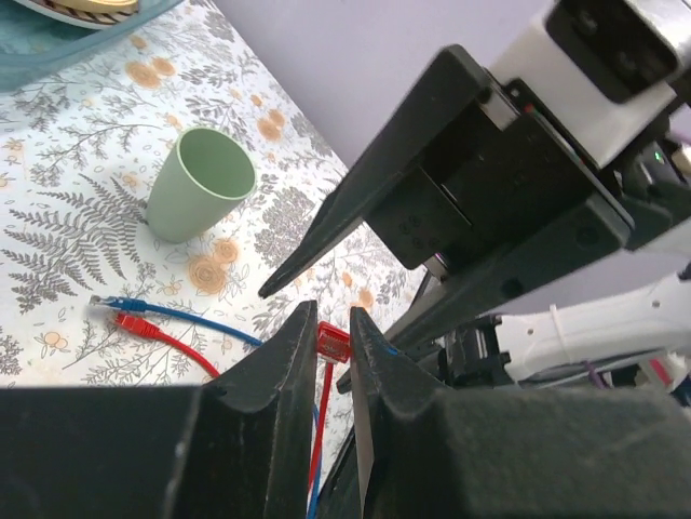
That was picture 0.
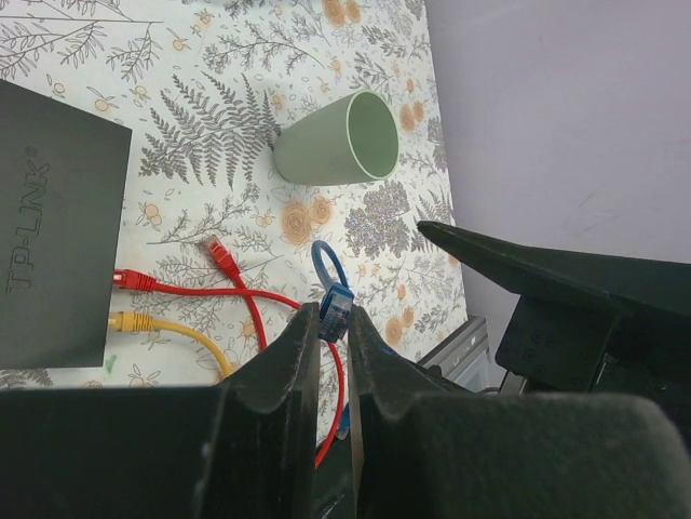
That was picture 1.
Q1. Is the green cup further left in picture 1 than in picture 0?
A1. No

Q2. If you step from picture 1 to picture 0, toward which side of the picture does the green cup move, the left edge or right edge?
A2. Left edge

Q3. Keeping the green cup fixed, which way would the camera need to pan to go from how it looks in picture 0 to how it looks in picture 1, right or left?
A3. Left

